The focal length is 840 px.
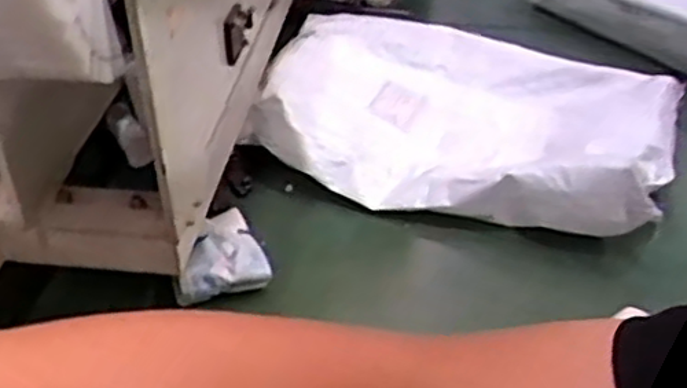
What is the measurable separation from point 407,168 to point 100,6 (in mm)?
873

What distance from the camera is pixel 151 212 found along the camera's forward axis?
1097 millimetres

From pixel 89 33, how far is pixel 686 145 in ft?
4.148

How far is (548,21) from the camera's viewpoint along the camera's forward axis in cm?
230.2

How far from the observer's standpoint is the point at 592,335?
1.138 feet

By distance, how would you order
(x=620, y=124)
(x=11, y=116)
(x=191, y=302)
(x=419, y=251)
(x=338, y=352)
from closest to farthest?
(x=338, y=352), (x=11, y=116), (x=191, y=302), (x=419, y=251), (x=620, y=124)

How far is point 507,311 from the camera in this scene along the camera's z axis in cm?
131.8

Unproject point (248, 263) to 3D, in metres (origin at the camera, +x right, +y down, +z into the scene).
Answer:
(-0.147, 0.107, 1.304)

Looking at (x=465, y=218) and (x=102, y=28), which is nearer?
(x=102, y=28)

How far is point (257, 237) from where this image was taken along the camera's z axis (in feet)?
4.614

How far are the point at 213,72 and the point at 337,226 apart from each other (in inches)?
14.58

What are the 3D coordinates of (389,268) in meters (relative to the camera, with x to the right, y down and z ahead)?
(0.076, 0.123, 1.387)

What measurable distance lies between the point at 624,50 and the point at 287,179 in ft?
3.381

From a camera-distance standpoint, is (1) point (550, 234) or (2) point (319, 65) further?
(2) point (319, 65)

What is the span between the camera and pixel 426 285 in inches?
53.51

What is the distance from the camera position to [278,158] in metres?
1.606

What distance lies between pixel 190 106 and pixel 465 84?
746mm

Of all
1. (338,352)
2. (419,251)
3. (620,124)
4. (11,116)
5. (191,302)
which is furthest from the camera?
(620,124)

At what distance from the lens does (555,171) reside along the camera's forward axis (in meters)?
1.397

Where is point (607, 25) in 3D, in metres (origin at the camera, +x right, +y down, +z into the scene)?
(0.670, -0.426, 2.125)

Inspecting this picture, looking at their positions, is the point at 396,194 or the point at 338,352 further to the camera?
the point at 396,194

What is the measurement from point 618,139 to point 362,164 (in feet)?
1.551

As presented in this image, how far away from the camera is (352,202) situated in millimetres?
1556
